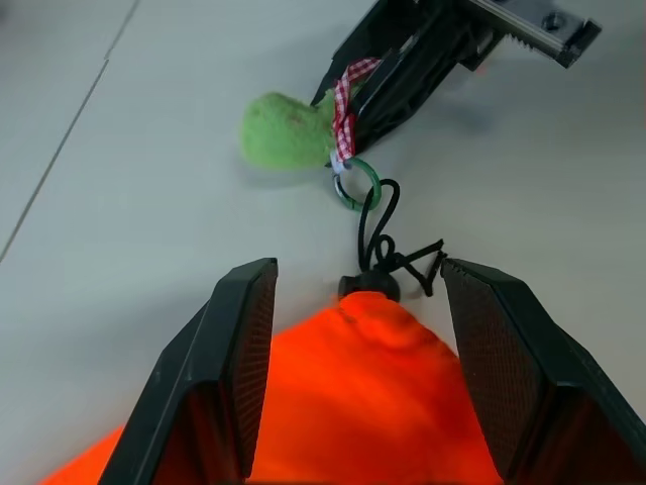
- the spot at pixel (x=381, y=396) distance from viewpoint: 0.108 m
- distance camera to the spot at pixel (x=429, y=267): 0.145 m
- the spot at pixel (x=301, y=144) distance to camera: 0.153 m
